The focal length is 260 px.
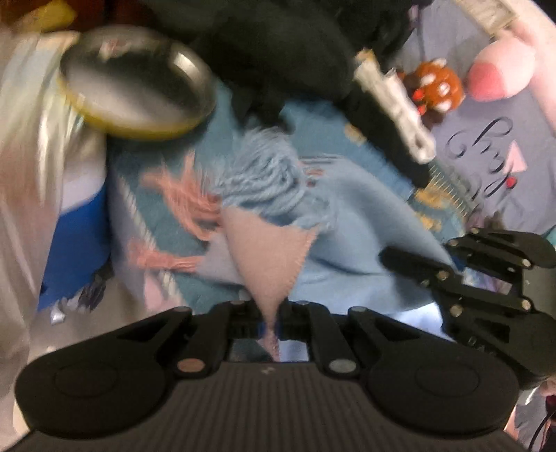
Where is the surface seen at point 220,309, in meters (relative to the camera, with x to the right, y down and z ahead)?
(-0.018, 0.032, 0.095)

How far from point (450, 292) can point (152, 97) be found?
33.0 centimetres

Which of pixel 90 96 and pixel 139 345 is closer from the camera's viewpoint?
pixel 139 345

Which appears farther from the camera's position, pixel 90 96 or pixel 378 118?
pixel 378 118

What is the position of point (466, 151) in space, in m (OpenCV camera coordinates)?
(0.658, -0.249, 0.630)

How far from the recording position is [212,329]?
7.9 centimetres

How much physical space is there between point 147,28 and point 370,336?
0.360 m

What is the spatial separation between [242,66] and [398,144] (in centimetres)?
30.3

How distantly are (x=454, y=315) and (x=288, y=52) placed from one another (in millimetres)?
335

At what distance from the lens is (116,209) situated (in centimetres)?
27.3

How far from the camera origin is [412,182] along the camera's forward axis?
0.444m

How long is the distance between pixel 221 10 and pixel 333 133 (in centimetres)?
25.0

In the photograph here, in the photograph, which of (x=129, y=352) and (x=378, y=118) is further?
(x=378, y=118)

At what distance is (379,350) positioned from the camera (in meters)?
0.062

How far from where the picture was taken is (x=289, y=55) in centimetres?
27.3

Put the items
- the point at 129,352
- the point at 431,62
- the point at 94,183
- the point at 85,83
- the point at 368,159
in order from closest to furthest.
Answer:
the point at 129,352 → the point at 85,83 → the point at 94,183 → the point at 368,159 → the point at 431,62

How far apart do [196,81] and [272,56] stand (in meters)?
0.097

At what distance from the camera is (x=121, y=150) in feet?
0.787

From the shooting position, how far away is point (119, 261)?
0.339m

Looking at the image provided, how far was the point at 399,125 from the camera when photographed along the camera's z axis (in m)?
0.418

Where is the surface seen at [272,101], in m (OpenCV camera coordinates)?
(0.008, -0.148, 0.280)

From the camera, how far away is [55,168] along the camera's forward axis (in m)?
0.144

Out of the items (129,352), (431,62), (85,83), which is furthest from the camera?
(431,62)
